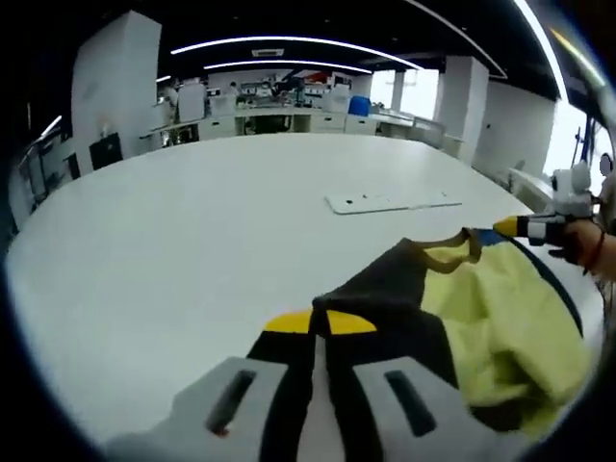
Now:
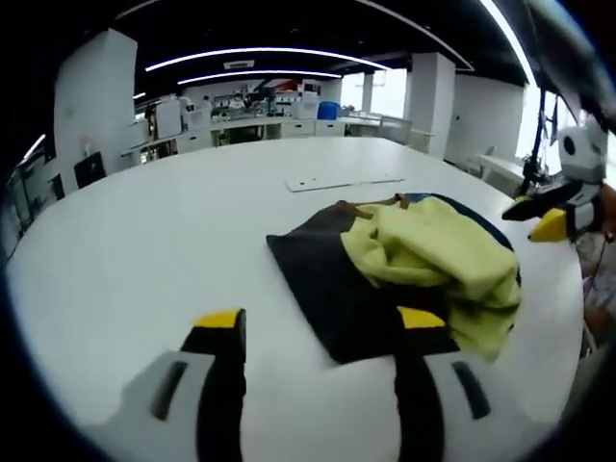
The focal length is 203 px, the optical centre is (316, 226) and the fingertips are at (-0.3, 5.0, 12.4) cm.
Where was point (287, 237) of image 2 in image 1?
[345, 303]
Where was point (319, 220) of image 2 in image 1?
[381, 275]
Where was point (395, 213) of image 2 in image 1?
[489, 280]
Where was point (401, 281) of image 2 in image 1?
[503, 401]
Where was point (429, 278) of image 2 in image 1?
[521, 394]
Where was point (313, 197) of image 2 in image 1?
[364, 222]
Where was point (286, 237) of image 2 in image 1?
[344, 302]
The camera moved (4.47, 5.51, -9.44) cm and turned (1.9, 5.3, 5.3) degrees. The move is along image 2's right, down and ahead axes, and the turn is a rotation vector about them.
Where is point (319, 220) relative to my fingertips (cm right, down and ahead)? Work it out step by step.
In image 1: (381, 275)
Lens distortion: small
With the camera's turn undone = (381, 275) rotated by (-1.9, -5.3, -5.3) degrees = (366, 276)
Parallax in y = 276 - 220 = 56 px
Pixels from centre = 276 - 226 = 50 px
Depth = (focal length * move down - pixels from centre * move ahead) / parallax = (203 * 5.51 - 50 * (-9.44)) / 56 = (1118.53 - (-472)) / 56 = 1590.53 / 56 = 28.4 cm
Right of the camera = (x - centre x) * depth / focal length = (319 - 316) * 28.4 / 203 = 0.4 cm
Down from the camera = (y - centre y) * depth / focal length = (220 - 226) * 28.4 / 203 = -0.8 cm
Offset = (right, down, depth) - fingertips = (0.4, -0.8, 28.4) - (-0.3, 5.0, 12.4) = (0.7, -5.8, 16.0) cm
Between the fingers? no
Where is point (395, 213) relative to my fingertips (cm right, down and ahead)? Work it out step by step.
In image 1: (489, 280)
Lens distortion: too large to triangulate
Depth ~ 20.7 cm
Right of the camera ~ 8.4 cm
Down from the camera ~ -1.4 cm
Offset = (right, down, depth) - fingertips = (8.4, -1.4, 20.7) - (-0.3, 5.0, 12.4) = (8.7, -6.4, 8.3) cm
Between the fingers? no
